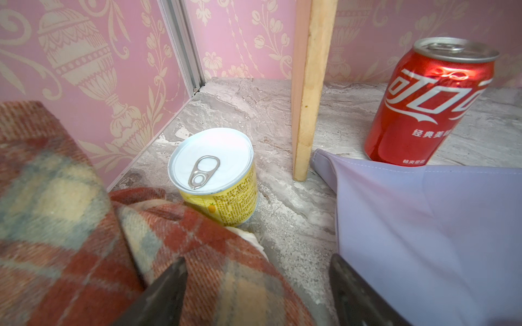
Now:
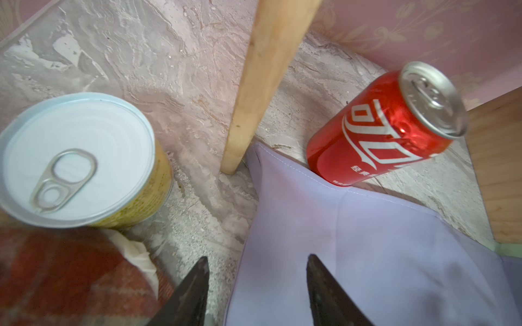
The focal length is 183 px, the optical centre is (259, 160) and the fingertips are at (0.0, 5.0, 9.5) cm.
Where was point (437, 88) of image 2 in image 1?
[451, 44]
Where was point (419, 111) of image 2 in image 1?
[445, 56]
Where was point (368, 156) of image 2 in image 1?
[422, 112]
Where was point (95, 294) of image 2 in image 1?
[228, 247]
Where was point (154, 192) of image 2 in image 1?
[252, 185]
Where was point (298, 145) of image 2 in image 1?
[356, 151]
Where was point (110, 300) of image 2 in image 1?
[239, 255]
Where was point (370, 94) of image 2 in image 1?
[398, 70]
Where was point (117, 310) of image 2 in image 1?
[245, 263]
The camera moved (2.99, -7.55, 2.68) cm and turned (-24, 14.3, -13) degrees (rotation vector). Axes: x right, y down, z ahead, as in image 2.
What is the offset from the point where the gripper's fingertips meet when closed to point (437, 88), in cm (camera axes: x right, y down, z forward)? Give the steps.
Same point in image 1: (451, 44)
Lens distortion: small
Without the rotation = (451, 44) rotated by (24, -14.3, 13) degrees = (446, 2)
Shift in y = 2 − 88 = -86 px
Pixels from centre = 2 − 160 = -158 px
Depth = (focal length × move down − pixels from centre × move ahead) / shift = (183 × (-7.55) − (-158) × 2.68) / (-86) = (-1381.65 − (-423.44)) / (-86) = -958.21 / (-86) = 11.1 cm
Right of the camera ≈ 10.8 cm
Down from the camera ≈ -4.0 cm
From the fingertips = (right, down, depth) − fingertips = (10.8, -4.0, 11.1) − (0.0, 5.0, 9.5) = (10.8, -9.0, 1.6) cm
Between the fingers? no
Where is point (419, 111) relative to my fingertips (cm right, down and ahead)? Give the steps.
Same point in image 1: (445, 56)
Lens distortion: small
Without the rotation = (445, 56) rotated by (24, -14.3, 13) degrees = (434, 15)
Shift in y = 15 − 111 = -96 px
Pixels from centre = 15 − 160 = -145 px
Depth = (focal length × move down − pixels from centre × move ahead) / shift = (183 × (-7.55) − (-145) × 2.68) / (-96) = (-1381.65 − (-388.6)) / (-96) = -993.05 / (-96) = 10.3 cm
Right of the camera ≈ 9.0 cm
Down from the camera ≈ -2.5 cm
From the fingertips = (right, down, depth) − fingertips = (9.0, -2.5, 10.3) − (0.0, 5.0, 9.5) = (9.0, -7.5, 0.8) cm
Between the fingers? no
